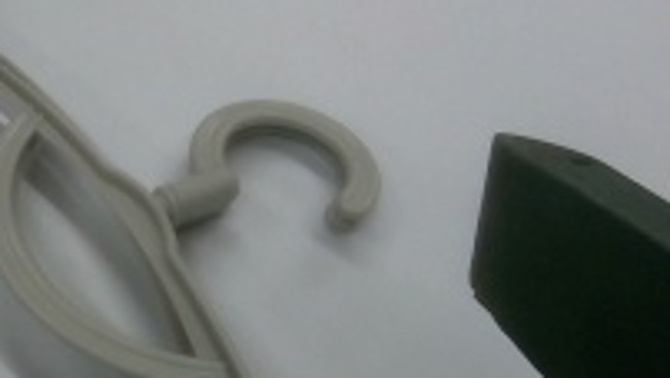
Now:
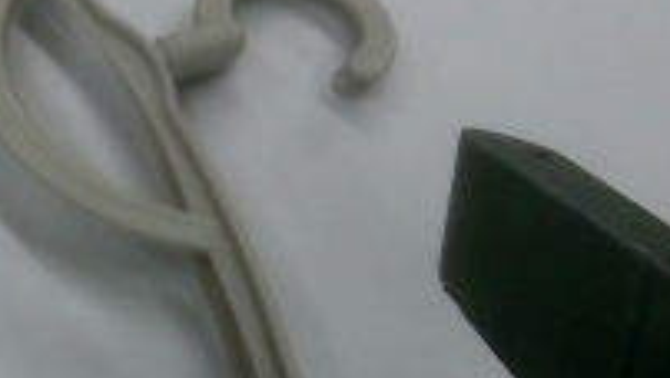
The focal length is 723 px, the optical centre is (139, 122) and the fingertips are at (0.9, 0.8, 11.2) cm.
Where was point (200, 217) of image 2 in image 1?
[206, 361]
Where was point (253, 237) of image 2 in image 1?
[257, 376]
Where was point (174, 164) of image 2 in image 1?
[178, 309]
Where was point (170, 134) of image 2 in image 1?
[173, 280]
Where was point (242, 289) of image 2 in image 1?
out of view
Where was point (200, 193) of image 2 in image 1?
[204, 337]
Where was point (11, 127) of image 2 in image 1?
[22, 279]
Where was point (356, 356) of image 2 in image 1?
out of view
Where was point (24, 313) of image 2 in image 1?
out of view
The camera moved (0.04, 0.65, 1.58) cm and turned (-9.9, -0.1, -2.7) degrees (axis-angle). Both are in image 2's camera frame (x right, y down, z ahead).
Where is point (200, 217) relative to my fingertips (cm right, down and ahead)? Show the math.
In image 1: (206, 361)
Lens distortion: small, but the point shifts too little to triangulate reliably
Depth ≈ 18.2 cm
Right of the camera = (x - centre x) × depth / focal length = (200 - 139) × 18.2 / 723 = 1.5 cm
Down from the camera = (y - centre y) × depth / focal length = (217 - 122) × 18.2 / 723 = 2.4 cm
From the fingertips = (right, down, depth) - fingertips = (1.5, 2.4, 18.2) - (0.9, 0.8, 11.2) = (0.6, 1.6, 7.0) cm
Would the fingertips close on that exact spot? no
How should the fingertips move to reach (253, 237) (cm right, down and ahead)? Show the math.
In image 1: (257, 376)
Lens distortion: small, but the point shifts too little to triangulate reliably
Depth ≈ 19.4 cm
Right of the camera = (x - centre x) × depth / focal length = (253 - 139) × 19.4 / 723 = 3.1 cm
Down from the camera = (y - centre y) × depth / focal length = (237 - 122) × 19.4 / 723 = 3.1 cm
From the fingertips = (right, down, depth) - fingertips = (3.1, 3.1, 19.4) - (0.9, 0.8, 11.2) = (2.2, 2.3, 8.2) cm
Would the fingertips close on that exact spot? no
